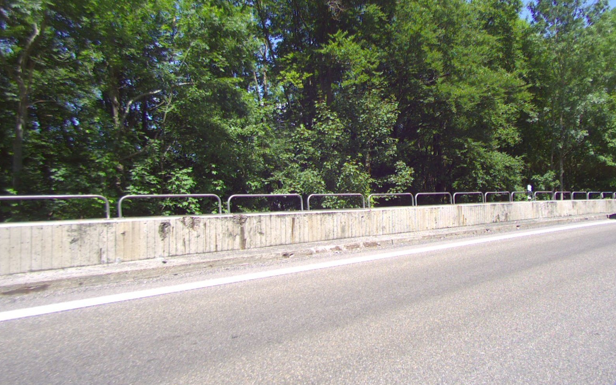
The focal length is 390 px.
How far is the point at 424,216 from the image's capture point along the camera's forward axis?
11595 millimetres

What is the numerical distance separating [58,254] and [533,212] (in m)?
16.2

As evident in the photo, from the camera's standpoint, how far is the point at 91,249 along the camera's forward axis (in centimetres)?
646

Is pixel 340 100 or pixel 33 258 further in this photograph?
pixel 340 100

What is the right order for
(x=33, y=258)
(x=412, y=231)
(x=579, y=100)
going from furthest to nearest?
(x=579, y=100) > (x=412, y=231) > (x=33, y=258)

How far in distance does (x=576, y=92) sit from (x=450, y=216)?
65.9 feet

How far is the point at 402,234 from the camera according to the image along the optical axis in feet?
34.1

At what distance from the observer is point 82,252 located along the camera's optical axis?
6362 millimetres

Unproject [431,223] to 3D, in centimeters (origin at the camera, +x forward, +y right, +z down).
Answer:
(1177, 379, 92)

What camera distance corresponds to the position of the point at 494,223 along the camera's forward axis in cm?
1328

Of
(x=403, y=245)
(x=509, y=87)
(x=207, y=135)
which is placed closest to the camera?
(x=403, y=245)

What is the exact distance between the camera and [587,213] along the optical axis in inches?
715

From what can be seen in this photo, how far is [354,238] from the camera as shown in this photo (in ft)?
31.1

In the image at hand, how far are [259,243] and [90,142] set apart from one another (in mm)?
5691

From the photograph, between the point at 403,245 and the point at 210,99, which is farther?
the point at 210,99

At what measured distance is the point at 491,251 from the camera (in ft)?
28.5

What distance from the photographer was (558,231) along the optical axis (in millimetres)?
12206

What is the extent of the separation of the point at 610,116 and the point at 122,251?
1332 inches

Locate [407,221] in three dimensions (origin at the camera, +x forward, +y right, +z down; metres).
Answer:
(11.12, 2.87, 0.79)

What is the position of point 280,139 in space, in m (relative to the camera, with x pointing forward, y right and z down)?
(17.04, -1.19, -2.23)

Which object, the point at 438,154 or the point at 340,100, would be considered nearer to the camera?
the point at 340,100

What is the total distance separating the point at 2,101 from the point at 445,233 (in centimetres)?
1408

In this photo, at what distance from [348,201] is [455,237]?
603 cm
